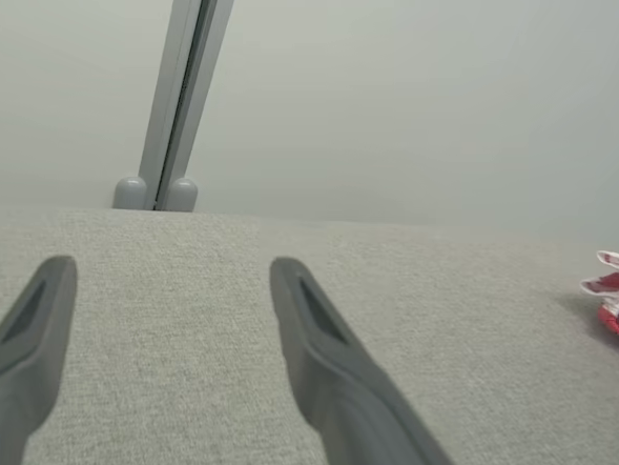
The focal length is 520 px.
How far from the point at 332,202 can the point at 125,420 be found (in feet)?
1.969

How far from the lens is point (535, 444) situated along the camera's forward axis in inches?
10.40

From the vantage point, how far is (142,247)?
0.295 meters

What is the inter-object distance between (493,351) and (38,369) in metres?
0.292

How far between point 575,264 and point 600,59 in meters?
0.441

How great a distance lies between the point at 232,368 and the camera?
232 millimetres

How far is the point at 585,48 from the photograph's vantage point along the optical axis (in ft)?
2.580

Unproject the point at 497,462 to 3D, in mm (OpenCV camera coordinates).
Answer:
(80, 101, 245)

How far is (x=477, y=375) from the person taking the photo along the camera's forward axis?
29.5 centimetres

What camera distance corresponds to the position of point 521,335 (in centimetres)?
35.3

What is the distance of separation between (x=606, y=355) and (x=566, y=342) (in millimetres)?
27

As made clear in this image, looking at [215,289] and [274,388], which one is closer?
[274,388]

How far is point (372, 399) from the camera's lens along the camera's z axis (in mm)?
74

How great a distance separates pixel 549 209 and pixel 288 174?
0.497 m

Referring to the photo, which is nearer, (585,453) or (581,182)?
(585,453)

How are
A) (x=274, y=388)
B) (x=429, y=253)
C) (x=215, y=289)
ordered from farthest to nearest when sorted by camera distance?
(x=429, y=253) → (x=215, y=289) → (x=274, y=388)

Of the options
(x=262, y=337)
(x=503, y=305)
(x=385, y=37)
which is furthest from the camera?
(x=385, y=37)

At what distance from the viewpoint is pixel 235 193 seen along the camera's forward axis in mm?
691

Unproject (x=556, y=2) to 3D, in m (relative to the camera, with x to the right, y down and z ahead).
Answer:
(0.303, -0.288, 0.720)

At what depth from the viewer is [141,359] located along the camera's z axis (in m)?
0.216

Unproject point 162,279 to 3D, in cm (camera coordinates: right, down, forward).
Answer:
(-8.0, 2.6, 27.3)

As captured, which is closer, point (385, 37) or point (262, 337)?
point (262, 337)

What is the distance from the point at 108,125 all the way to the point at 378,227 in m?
0.321
